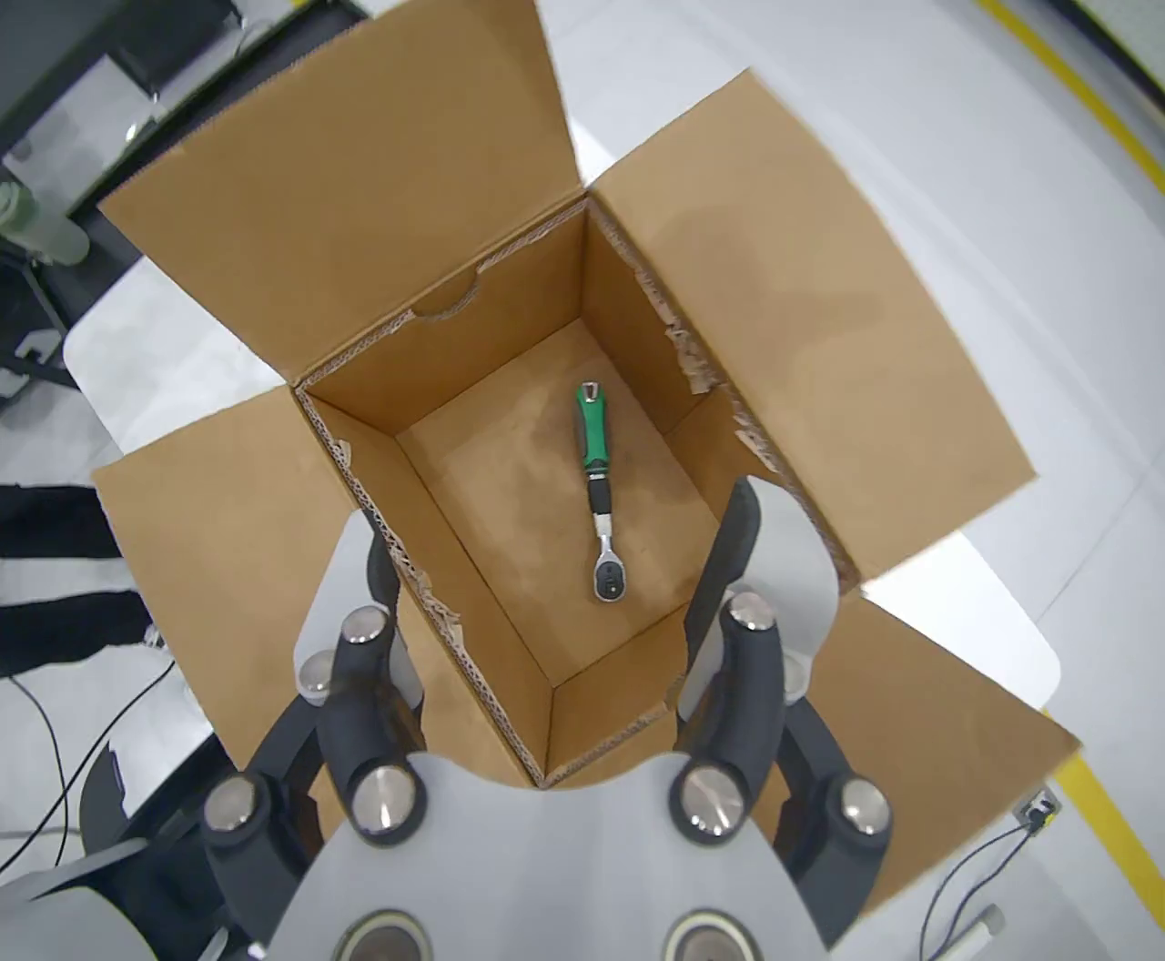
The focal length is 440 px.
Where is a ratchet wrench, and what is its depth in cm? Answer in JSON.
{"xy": [598, 491], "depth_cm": 40.4}
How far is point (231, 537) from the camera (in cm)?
25.8
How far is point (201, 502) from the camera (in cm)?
25.9
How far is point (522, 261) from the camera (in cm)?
31.5
